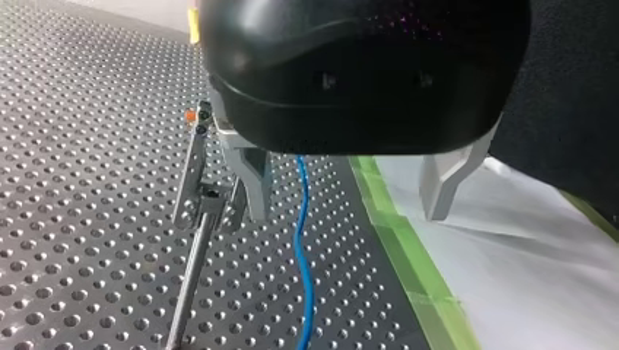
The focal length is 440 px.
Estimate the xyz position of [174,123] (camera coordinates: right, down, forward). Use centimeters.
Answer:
(-15.9, -7.4, 50.3)

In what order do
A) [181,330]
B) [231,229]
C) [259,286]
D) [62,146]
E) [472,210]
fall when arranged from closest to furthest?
[231,229] → [181,330] → [259,286] → [62,146] → [472,210]

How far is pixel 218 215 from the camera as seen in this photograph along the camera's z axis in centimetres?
21.4

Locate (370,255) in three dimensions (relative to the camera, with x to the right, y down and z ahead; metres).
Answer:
(0.052, 0.063, 0.418)

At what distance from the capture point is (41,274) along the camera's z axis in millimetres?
288

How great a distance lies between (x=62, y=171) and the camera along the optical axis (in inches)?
14.79

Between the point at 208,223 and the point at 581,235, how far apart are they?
0.59 meters

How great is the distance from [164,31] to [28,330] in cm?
60.6

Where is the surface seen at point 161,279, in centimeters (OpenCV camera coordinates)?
(-10.9, 6.4, 31.6)

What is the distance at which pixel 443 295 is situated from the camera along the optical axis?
40.5cm

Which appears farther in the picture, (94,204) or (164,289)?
(94,204)

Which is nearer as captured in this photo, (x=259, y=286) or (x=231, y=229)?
(x=231, y=229)

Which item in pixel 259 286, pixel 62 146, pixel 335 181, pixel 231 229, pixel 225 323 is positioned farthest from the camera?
pixel 335 181

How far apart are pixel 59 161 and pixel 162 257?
0.14 metres

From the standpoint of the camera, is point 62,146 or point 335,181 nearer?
point 62,146

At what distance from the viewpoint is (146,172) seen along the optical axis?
0.41 metres

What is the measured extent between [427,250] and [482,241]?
95mm

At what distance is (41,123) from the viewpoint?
1.385 ft

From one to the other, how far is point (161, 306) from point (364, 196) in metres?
0.27

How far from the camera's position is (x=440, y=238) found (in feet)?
1.59

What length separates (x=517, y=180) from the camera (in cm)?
75.6

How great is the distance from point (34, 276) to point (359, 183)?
344 mm

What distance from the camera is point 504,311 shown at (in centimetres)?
41.6
